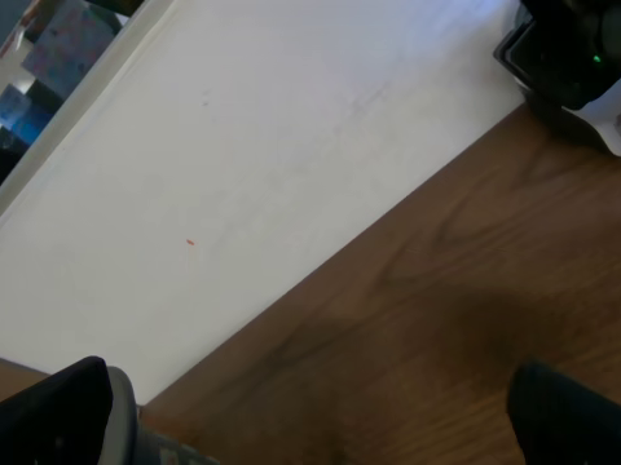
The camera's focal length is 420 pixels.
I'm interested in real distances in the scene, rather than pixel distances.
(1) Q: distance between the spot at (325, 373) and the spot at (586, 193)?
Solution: Approx. 33.6 cm
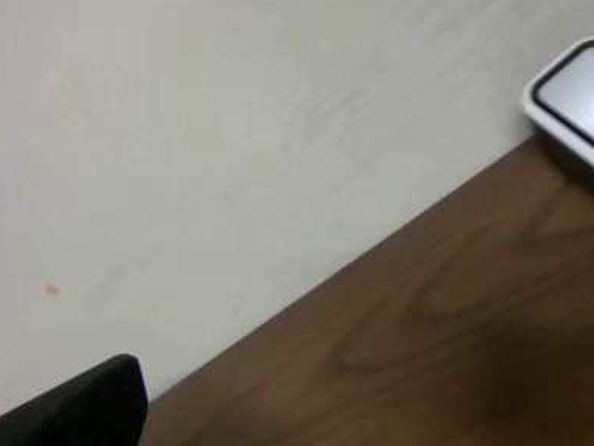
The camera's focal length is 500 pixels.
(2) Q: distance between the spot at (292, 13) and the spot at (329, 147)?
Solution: Approx. 11.4 cm
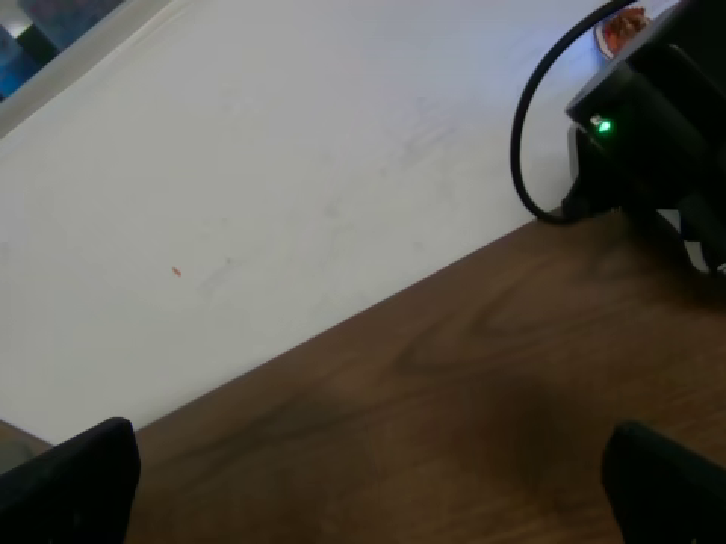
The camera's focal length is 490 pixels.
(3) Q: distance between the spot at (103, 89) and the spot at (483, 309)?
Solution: Approx. 39.0 cm
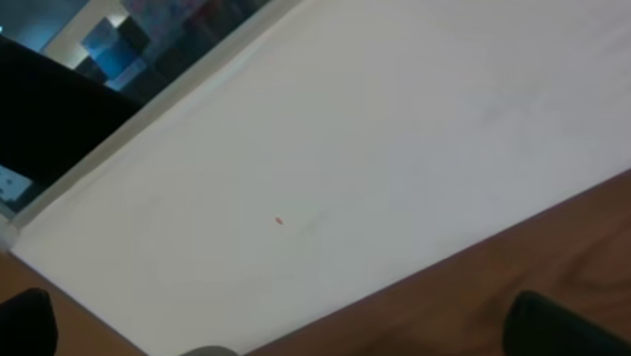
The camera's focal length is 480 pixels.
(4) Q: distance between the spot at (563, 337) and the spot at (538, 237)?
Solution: Approx. 51.7 cm
